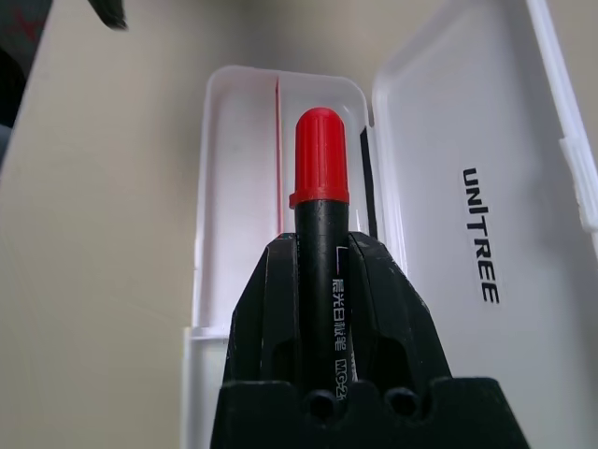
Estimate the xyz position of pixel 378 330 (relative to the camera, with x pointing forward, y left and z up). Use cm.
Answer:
(7.9, -1.9, -2.3)

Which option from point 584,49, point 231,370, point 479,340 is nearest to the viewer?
point 231,370

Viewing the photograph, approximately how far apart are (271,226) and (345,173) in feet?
0.231

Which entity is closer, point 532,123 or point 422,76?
point 532,123

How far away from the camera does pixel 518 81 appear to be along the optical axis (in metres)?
0.131

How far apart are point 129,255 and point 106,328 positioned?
0.034 metres

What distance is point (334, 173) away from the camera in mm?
117

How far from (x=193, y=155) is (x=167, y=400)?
11.8 centimetres

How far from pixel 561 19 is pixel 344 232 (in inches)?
11.43

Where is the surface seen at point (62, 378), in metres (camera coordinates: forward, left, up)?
(0.152, 0.096, -0.065)

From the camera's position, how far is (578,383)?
0.342 feet

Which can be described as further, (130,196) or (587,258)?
(130,196)

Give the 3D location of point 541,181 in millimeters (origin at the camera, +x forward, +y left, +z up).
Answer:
(120, -83, 14)

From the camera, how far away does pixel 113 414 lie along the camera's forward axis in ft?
0.496

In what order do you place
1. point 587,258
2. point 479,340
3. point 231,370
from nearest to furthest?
point 231,370 < point 587,258 < point 479,340

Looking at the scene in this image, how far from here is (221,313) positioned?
166 millimetres

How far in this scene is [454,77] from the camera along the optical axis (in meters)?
0.160

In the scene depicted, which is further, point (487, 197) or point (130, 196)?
point (130, 196)

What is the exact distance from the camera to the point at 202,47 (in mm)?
213

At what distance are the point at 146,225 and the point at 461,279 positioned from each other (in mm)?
144

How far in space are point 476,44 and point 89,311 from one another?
201 millimetres

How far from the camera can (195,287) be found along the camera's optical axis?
0.563ft

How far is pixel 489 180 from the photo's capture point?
14.0 centimetres
